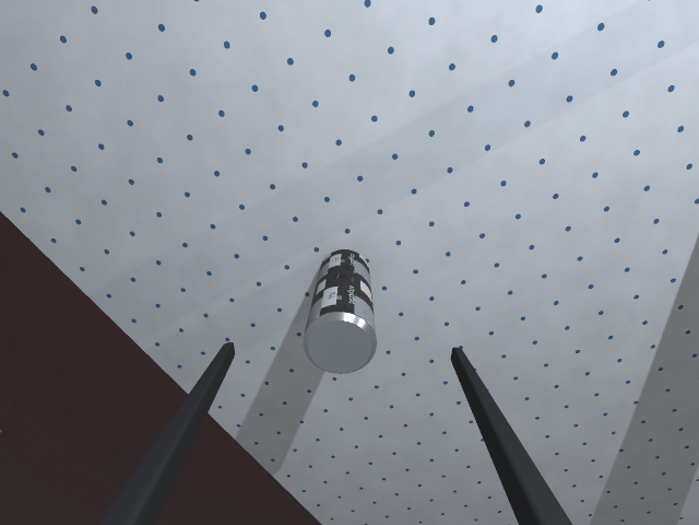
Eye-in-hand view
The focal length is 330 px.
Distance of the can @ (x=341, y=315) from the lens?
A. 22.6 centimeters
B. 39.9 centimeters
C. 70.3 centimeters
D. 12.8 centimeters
A. 22.6 centimeters
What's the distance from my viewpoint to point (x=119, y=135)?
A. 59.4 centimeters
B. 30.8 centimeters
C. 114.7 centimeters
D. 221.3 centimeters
B. 30.8 centimeters
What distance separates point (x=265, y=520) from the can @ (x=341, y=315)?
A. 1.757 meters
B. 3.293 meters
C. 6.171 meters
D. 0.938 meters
A. 1.757 meters
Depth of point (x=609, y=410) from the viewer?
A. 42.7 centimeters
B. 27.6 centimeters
A. 42.7 centimeters
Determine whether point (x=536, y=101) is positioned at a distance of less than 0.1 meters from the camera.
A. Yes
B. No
B. No
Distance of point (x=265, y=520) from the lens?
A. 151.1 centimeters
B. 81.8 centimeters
A. 151.1 centimeters
